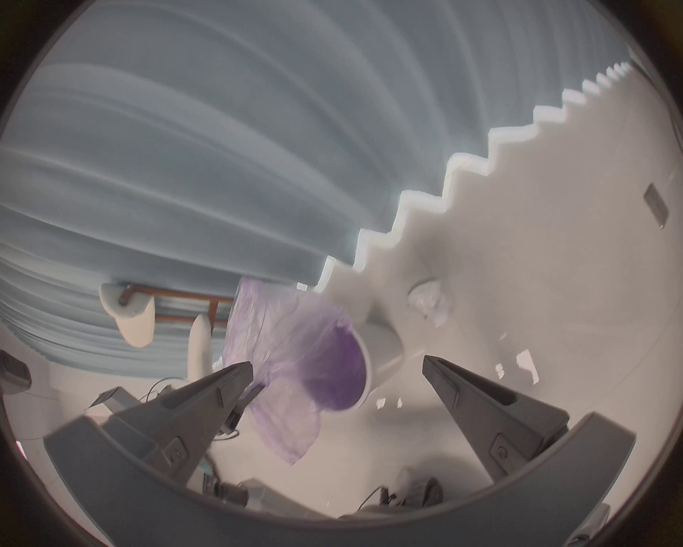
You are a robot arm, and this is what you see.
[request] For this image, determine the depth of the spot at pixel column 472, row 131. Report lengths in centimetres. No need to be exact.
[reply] Approx. 32 cm
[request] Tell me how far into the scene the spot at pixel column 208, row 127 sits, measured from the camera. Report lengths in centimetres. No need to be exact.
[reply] Approx. 22 cm
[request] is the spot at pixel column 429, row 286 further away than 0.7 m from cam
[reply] No
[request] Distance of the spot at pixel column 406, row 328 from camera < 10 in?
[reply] No
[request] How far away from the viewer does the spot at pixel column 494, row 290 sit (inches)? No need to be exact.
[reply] Approx. 15 in
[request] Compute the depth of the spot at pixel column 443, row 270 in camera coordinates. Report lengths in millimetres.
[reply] Approx. 478 mm
